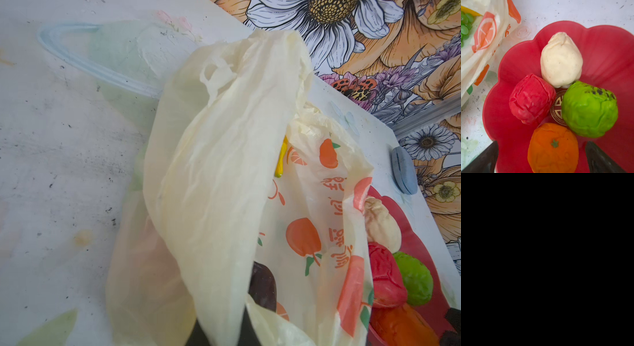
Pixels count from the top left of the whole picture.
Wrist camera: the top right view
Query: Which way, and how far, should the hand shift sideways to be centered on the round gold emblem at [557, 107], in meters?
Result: My estimate is 0.029 meters to the right.
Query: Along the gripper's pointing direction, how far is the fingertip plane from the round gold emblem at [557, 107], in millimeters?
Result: Around 85 millimeters forward.
